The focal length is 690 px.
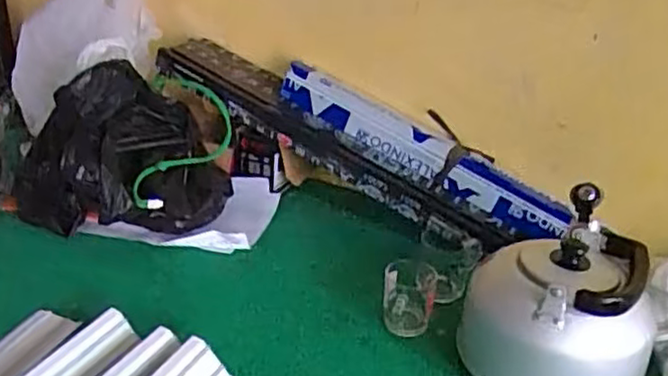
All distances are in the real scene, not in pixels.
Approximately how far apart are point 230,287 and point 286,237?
0.140 metres

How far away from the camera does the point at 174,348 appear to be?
2.657 feet

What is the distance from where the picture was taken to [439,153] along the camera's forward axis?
3.586 feet

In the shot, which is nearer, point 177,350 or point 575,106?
point 177,350

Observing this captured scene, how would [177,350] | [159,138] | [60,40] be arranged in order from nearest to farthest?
1. [177,350]
2. [159,138]
3. [60,40]

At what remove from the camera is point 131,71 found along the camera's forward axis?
3.529 feet

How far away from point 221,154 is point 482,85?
1.527 feet

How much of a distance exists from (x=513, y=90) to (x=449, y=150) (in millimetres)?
181

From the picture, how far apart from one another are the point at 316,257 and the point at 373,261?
8.7 centimetres

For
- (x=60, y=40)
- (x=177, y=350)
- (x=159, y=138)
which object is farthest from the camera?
(x=60, y=40)

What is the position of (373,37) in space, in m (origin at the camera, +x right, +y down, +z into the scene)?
(0.069, -0.266, 1.217)

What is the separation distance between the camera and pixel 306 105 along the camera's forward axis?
3.698 ft

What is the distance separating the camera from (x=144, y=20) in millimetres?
1175

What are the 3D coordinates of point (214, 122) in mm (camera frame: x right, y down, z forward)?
(-199, -109, 1150)

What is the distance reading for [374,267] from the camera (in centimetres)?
102.8

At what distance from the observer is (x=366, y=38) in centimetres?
122.7

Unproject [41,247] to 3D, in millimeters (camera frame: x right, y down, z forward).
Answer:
(-437, 89, 1032)

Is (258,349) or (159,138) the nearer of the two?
(258,349)

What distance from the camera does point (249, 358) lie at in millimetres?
870

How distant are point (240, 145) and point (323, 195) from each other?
159mm

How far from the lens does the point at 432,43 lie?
1148mm

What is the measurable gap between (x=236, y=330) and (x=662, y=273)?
58.4 cm

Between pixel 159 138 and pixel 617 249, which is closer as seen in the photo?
pixel 617 249
